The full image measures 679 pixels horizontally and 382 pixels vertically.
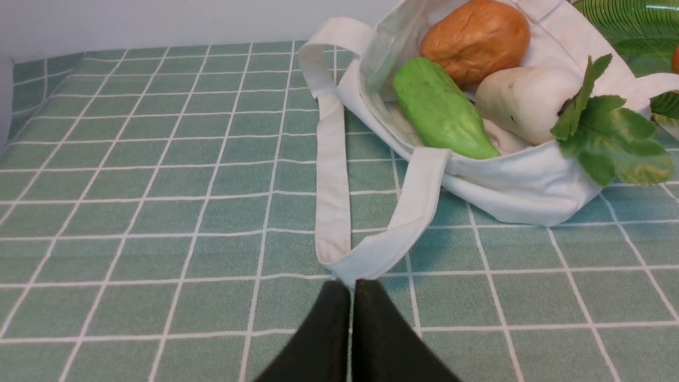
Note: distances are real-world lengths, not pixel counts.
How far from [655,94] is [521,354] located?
19.7 cm

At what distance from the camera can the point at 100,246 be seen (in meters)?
0.310

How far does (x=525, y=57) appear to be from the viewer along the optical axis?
1.252ft

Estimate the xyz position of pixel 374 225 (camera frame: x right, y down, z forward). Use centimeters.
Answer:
(2.2, 1.9, 32.0)

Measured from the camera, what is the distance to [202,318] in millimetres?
269

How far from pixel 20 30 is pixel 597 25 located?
23.51 inches

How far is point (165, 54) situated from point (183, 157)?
0.633 ft

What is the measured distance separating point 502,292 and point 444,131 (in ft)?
0.370

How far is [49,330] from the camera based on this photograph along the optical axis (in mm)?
264

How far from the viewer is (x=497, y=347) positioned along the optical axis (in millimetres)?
252

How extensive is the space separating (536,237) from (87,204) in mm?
306

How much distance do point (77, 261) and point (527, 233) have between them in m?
0.286

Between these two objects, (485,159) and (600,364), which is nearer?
(600,364)

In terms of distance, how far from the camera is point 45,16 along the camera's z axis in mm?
491

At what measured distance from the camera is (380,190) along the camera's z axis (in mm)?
346

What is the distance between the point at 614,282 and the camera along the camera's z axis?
0.927 ft

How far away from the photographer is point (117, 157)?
379 mm

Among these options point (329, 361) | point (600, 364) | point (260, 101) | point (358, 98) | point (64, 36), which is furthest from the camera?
point (64, 36)

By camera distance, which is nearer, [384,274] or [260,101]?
[384,274]

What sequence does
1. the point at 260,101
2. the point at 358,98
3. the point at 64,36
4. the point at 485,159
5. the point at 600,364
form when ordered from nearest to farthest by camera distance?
the point at 600,364 → the point at 485,159 → the point at 358,98 → the point at 260,101 → the point at 64,36

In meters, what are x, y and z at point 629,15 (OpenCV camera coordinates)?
(0.295, -0.186, 0.493)

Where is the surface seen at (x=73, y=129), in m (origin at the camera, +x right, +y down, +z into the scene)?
(-0.228, -0.057, 0.410)
